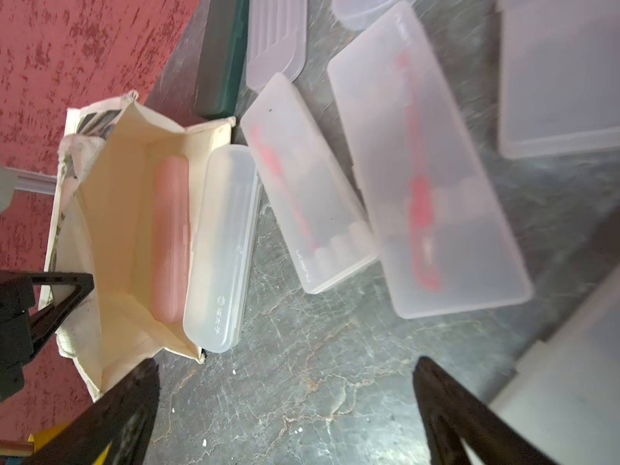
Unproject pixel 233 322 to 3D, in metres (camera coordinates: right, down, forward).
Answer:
(-0.084, 0.091, 0.278)

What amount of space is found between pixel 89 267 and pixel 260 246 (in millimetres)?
170

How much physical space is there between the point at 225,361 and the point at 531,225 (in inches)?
11.99

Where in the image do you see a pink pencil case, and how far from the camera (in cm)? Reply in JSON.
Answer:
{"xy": [170, 237], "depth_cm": 34.5}

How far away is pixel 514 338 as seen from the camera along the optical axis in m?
0.164

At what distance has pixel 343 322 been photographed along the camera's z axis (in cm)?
22.3

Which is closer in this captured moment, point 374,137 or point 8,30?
point 374,137

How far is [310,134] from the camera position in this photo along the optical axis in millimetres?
234

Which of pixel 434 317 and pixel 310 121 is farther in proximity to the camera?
pixel 310 121

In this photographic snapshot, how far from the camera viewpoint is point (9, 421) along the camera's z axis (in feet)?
1.481

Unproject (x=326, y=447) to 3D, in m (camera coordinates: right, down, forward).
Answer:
(0.012, 0.167, 0.222)

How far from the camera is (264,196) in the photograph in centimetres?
29.0

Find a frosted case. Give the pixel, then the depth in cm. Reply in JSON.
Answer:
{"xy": [224, 249], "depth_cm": 28.3}

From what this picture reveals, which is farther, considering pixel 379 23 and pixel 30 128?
pixel 30 128

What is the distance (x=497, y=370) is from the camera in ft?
0.547

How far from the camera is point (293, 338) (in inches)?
9.87

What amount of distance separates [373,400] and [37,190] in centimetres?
91.2

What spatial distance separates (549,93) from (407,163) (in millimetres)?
72

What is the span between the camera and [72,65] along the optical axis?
0.445m
